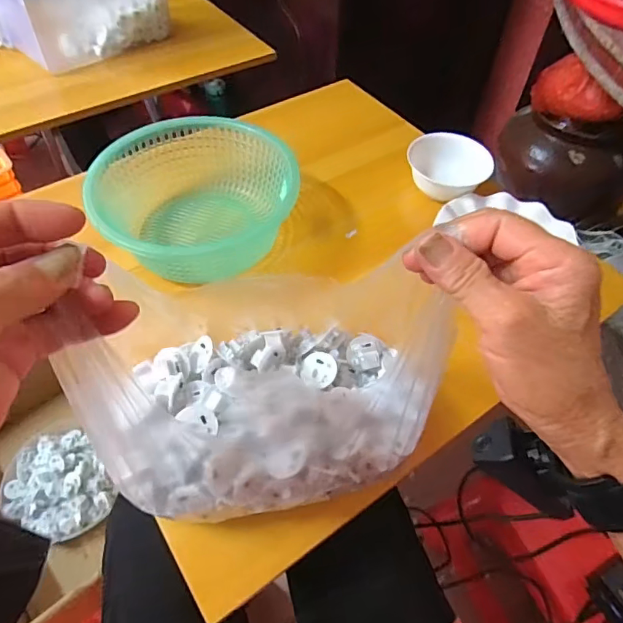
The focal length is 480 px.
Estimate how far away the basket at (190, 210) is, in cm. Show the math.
Edge pixels: (82, 195), (299, 195)
True size ≈ 27.1 cm
Size in the image = 299 - 82 = 217 px
Depth = focal length · true size / size in the image = 480 · 27.1 / 217 = 59.9 cm
